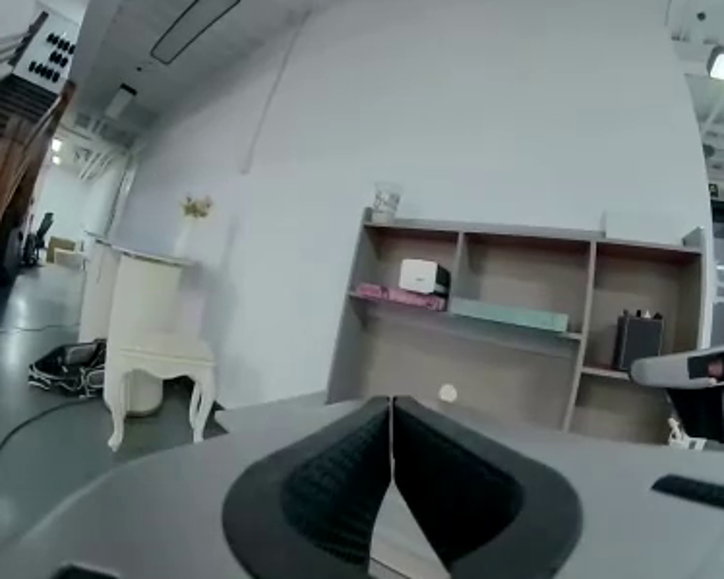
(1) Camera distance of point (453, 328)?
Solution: Approximately 801 mm
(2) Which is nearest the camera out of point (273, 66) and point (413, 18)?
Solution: Point (413, 18)
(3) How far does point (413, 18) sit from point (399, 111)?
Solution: Approximately 607 mm
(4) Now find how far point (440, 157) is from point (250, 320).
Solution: Approximately 1061 mm
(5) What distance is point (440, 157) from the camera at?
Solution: Approximately 892 mm
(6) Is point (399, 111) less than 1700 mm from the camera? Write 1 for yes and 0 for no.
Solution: 1
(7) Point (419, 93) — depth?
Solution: Approximately 968 mm
